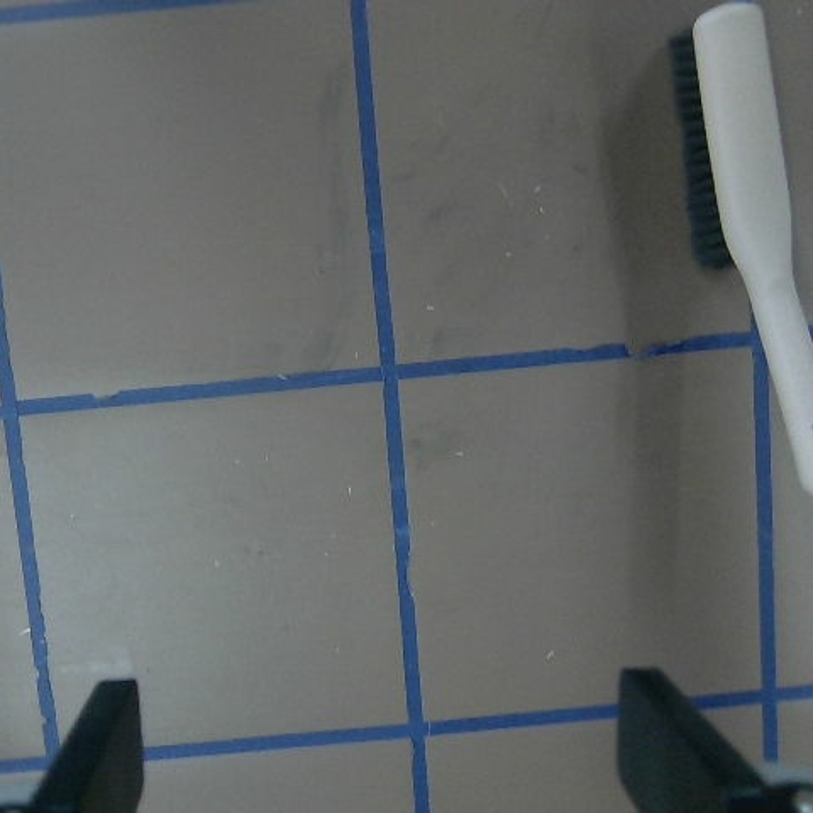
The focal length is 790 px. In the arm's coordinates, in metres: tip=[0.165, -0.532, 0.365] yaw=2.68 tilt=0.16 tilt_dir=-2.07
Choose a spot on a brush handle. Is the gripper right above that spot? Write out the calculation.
Brush handle: at (810, 422)
Spot straight below the gripper: (337, 525)
Error right in the image ≈ 0.252 m
Error up in the image ≈ 0.059 m
Image right, in the arm's axes = (cos(yaw), sin(yaw)) = (cos(2.68), sin(2.68)) = (-0.895, 0.445)
Image up, in the arm's axes = (-sin(yaw), cos(yaw)) = (-0.445, -0.895)
Move = error right × image right + error up × image up = 0.252 × (-0.895, 0.445) + 0.059 × (-0.445, -0.895) = (-0.252, 0.059) m
Target = tip + move = (0.165, -0.532) + (-0.252, 0.059) = (-0.087, -0.473) m
Length of the move = √((-0.252)² + 0.059²) = 0.259 m
Lined up (within 0.02 m)? 0.259 ≥ 0.02, so no
